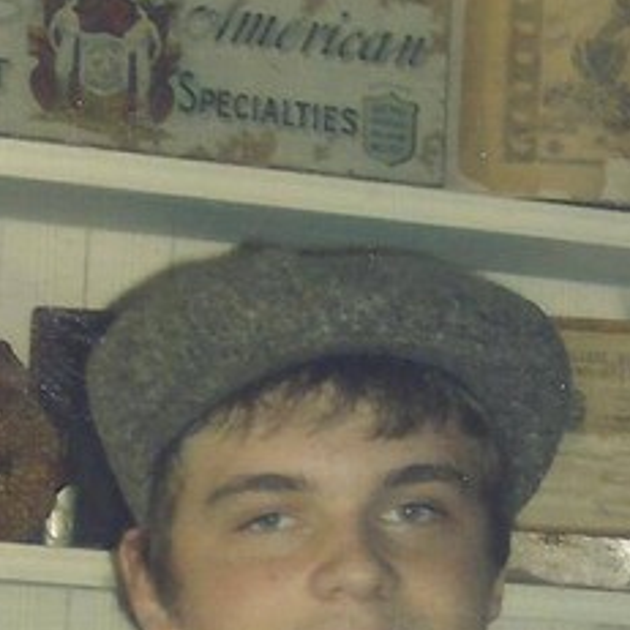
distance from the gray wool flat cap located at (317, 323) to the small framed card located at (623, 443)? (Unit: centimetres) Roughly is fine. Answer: 49 cm
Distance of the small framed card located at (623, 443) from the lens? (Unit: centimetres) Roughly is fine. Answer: 245 cm
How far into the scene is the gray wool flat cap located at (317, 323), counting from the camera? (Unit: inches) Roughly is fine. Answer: 79 in
